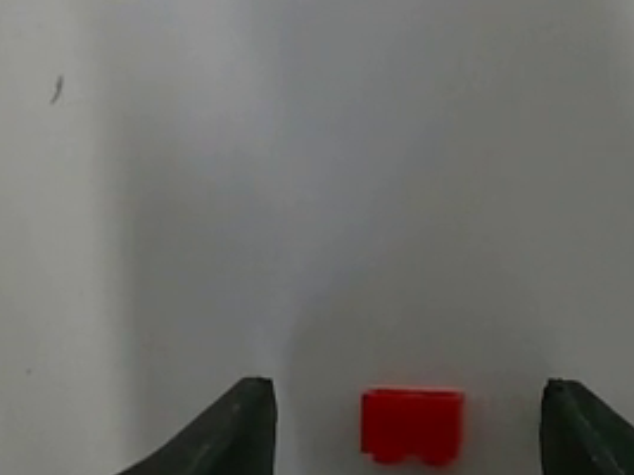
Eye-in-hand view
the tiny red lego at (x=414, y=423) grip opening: 12 mm.
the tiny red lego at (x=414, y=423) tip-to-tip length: 17 mm.
